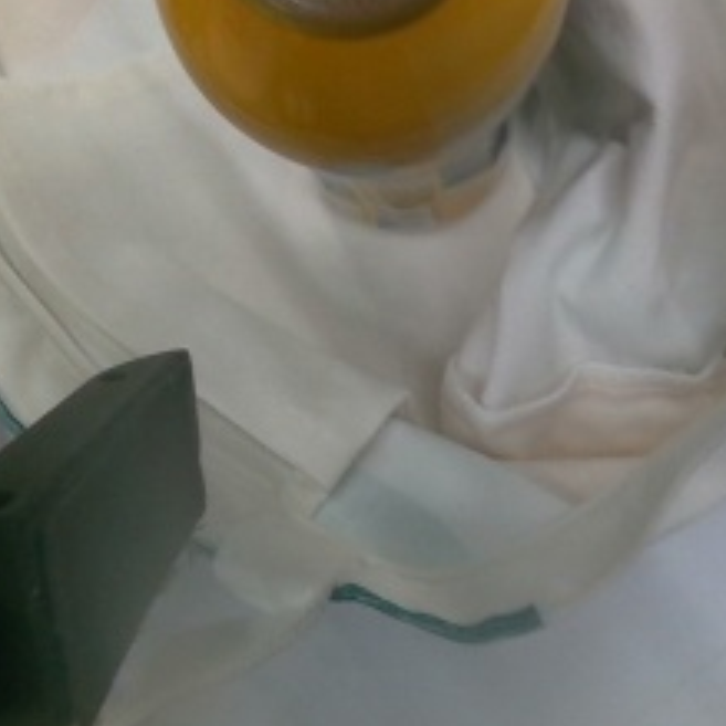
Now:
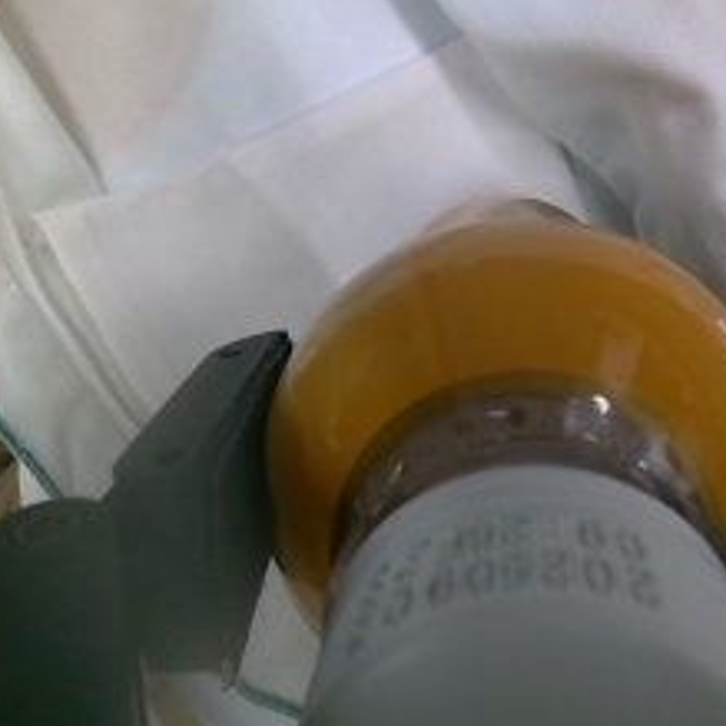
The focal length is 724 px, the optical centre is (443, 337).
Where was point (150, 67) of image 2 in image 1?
out of view
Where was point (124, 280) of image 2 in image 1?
[22, 155]
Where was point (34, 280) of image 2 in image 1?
out of view
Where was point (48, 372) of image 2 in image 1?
out of view
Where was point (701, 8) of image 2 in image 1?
out of view
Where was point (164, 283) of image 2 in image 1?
[66, 170]
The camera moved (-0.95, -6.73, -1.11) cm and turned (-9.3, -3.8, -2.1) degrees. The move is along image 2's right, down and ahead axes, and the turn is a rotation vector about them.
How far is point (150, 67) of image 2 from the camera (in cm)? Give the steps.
Same point in image 1: out of view, so can't triangulate
Estimated depth ≈ 21.7 cm
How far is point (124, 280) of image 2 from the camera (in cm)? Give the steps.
Same point in image 1: (22, 155)
Lens distortion: small
Corrected for the turn = (22, 155) rotated by (9.3, 3.8, 2.1) degrees = (71, 18)
Parallax in y = 18 - 280 = -262 px
Pixels from centre = 18 - 337 = -319 px
Depth = (focal length * move down - pixels from centre * move ahead) / parallax = (724 * (-6.73) - (-319) * (-1.11)) / (-262) = (-4872.52 - 354.09) / (-262) = -5226.61 / (-262) = 19.9 cm
